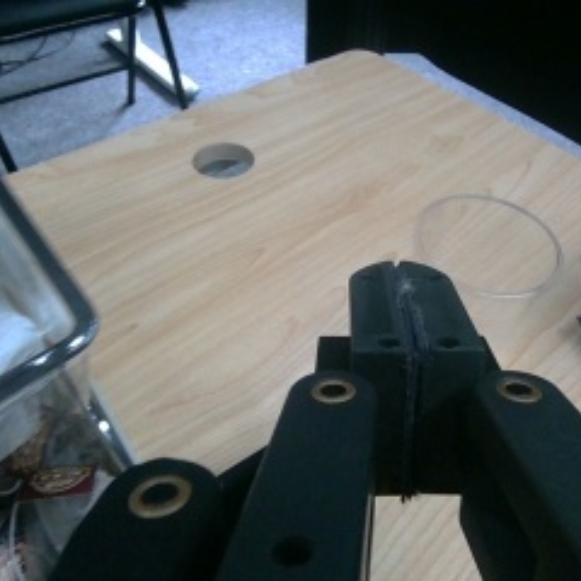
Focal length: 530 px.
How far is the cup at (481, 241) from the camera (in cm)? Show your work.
True size ≈ 7.2 cm
Opposite edges: (421, 211), (555, 278)
Apparent size = √((555 - 421)² + (278 - 211)²) = 150 px
Depth = focal length × true size / apparent size = 530 × 7.2 / 150 = 25.4 cm
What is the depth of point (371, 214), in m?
0.401
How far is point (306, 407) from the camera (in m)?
0.071
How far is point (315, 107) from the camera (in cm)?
49.9
